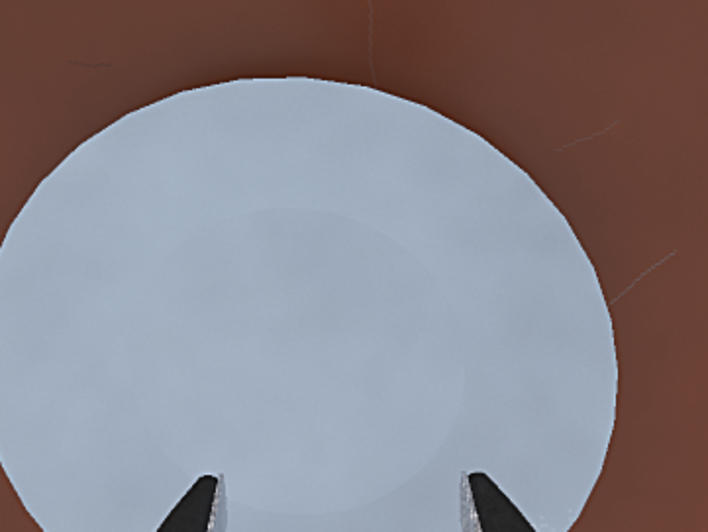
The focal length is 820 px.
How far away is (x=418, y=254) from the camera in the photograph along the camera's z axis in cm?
22.9

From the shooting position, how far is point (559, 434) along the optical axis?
235 mm

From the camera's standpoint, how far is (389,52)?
0.702 feet

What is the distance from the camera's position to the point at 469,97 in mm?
218

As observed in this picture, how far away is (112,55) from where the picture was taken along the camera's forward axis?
0.707ft

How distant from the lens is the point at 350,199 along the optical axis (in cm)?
22.2

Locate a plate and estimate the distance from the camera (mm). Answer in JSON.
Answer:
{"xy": [297, 354], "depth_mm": 241}

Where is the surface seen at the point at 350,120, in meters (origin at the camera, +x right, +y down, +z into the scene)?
(-0.001, -0.036, 0.204)

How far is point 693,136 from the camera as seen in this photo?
22.1cm

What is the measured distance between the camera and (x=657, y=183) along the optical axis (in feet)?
0.739
